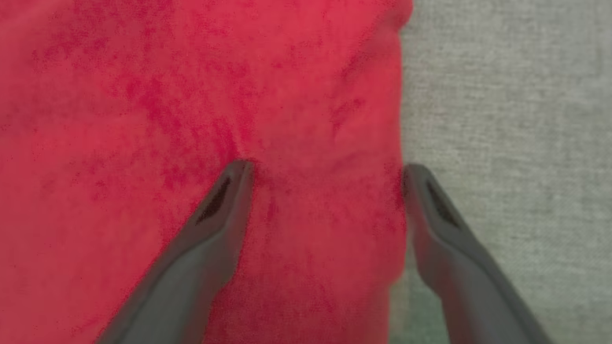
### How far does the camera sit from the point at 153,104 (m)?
0.118 m

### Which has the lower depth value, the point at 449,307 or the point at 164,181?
the point at 449,307

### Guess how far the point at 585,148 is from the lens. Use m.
0.100 m

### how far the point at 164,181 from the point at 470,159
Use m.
0.090 m

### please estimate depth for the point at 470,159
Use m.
0.106 m

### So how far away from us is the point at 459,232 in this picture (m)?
0.081 m

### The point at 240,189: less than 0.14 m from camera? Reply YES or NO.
YES

